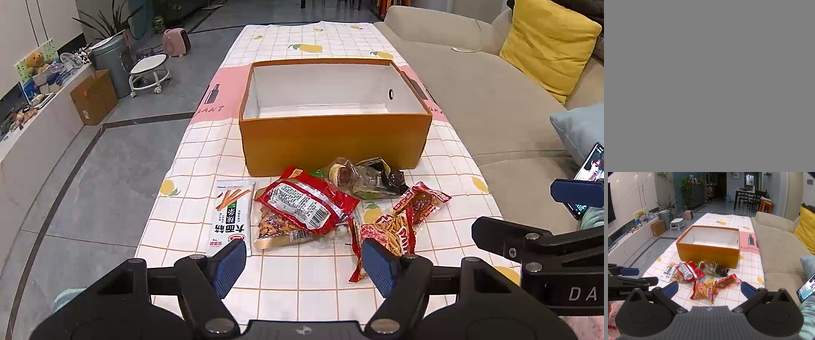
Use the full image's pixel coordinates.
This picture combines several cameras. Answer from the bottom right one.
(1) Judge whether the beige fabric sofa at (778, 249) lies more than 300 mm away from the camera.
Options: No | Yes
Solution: Yes
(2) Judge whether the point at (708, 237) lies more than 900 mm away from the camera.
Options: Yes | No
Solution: No
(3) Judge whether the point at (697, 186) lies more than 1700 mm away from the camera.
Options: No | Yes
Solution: Yes
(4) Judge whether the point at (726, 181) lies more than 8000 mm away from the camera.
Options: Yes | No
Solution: No
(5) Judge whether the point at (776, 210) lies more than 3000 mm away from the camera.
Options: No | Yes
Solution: No
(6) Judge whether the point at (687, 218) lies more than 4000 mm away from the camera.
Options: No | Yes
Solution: No
